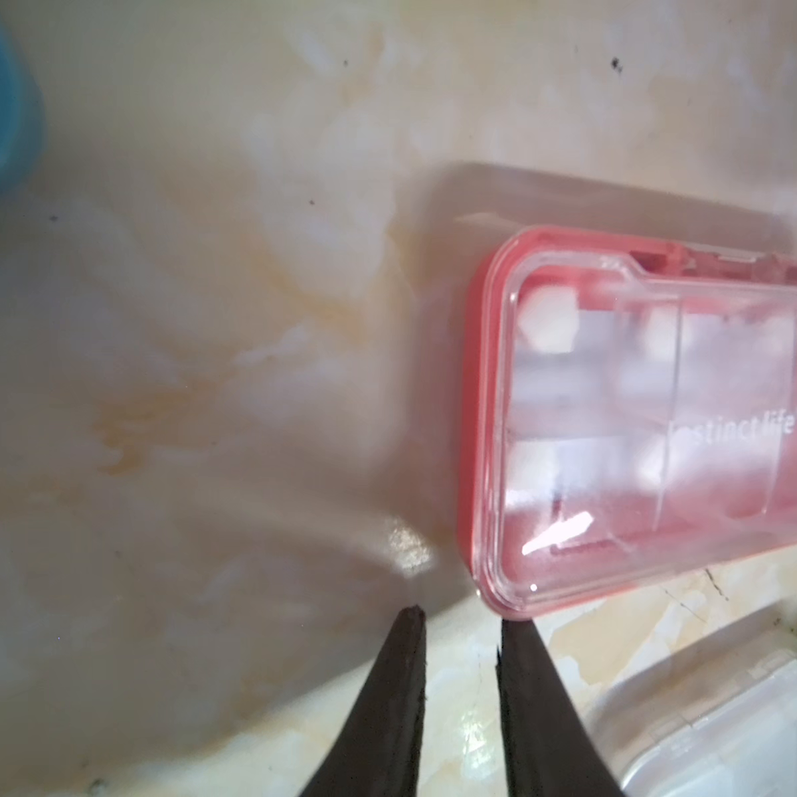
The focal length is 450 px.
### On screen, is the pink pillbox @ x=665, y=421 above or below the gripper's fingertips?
In the image, the pink pillbox @ x=665, y=421 is above the gripper's fingertips.

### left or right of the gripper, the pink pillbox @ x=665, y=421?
Right.

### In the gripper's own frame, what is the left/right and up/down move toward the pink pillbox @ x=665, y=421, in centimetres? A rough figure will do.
Go 5 cm right and 4 cm up.

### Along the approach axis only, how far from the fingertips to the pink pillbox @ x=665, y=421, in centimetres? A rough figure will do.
Roughly 3 cm ahead of the tips.

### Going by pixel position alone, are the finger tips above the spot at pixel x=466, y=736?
Yes.

